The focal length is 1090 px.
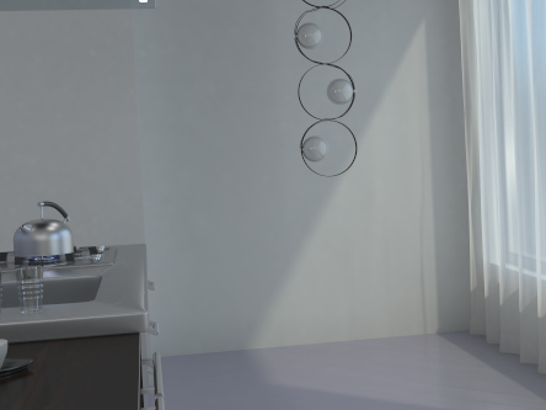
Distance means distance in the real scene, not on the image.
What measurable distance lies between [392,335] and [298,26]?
7.12ft

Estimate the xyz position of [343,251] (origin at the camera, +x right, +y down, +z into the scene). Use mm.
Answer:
(476, 313, 7318)

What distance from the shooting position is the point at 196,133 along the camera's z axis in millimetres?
7171

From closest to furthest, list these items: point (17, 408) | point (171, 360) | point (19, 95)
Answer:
1. point (17, 408)
2. point (19, 95)
3. point (171, 360)

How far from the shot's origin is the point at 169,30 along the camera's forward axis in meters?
7.12

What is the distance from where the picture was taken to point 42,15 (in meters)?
6.18

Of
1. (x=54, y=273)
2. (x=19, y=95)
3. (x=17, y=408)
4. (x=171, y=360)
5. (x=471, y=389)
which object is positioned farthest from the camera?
(x=171, y=360)

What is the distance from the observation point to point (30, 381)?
2385mm

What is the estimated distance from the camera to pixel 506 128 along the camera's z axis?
20.9 ft

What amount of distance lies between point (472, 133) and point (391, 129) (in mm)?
584

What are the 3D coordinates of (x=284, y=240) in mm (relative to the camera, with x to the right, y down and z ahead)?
(81, 236, 7269)

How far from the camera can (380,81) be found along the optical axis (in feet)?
23.9

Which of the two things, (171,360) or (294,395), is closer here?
(294,395)

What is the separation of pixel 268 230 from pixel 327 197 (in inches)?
17.7

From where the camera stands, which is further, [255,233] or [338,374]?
[255,233]

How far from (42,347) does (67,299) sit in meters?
1.12

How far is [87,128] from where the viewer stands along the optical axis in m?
6.24

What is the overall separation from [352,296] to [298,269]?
1.36 feet

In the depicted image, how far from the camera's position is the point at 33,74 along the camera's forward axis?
619cm

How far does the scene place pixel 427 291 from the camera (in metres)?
7.40

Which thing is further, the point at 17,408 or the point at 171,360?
the point at 171,360

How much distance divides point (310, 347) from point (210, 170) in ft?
4.36

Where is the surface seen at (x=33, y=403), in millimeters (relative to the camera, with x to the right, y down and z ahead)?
(-456, 381, 2168)
